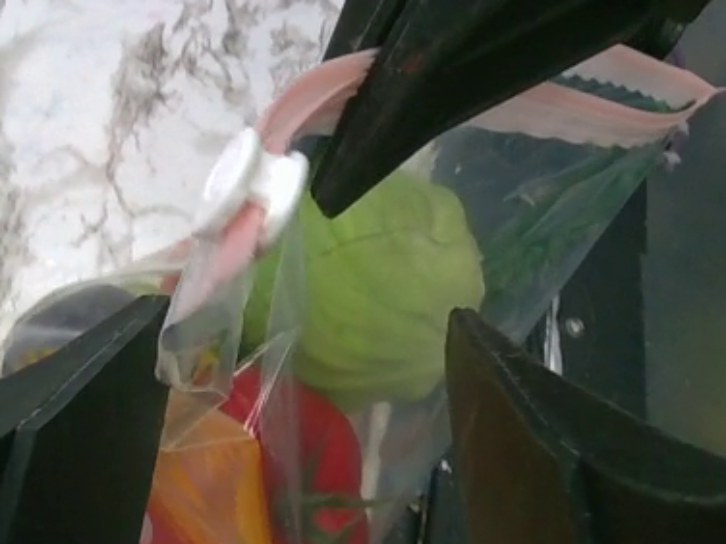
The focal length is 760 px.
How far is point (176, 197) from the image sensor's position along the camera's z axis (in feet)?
1.50

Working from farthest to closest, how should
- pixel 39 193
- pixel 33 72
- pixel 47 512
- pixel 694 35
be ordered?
pixel 694 35 > pixel 33 72 > pixel 39 193 > pixel 47 512

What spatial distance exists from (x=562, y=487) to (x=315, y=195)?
0.288 ft

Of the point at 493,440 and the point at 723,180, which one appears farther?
the point at 723,180

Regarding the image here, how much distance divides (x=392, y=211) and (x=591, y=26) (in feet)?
0.27

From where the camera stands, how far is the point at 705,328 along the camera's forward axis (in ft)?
1.64

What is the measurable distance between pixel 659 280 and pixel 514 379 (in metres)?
0.44

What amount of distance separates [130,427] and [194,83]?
1.370ft

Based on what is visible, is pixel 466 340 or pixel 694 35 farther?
pixel 694 35

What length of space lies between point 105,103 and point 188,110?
5.3cm

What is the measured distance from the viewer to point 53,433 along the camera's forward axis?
0.09 meters

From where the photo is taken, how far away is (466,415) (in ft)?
0.40

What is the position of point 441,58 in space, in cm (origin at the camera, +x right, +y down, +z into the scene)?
(1.3, -3.5, 12.5)

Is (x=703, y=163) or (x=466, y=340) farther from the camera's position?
(x=703, y=163)

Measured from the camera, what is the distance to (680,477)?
0.232 ft

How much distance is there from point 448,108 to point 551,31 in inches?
1.00

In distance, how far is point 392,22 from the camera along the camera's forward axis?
127 mm

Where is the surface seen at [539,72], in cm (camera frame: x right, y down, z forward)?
(3.6, -4.1, 15.2)

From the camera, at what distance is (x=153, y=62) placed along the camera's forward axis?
50.1 centimetres

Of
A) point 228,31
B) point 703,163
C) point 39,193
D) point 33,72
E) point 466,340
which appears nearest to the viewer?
point 466,340

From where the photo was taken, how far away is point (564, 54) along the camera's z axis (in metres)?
0.15

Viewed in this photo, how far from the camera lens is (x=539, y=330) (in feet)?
1.54

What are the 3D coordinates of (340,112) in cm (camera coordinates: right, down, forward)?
(-0.4, -2.9, 13.8)
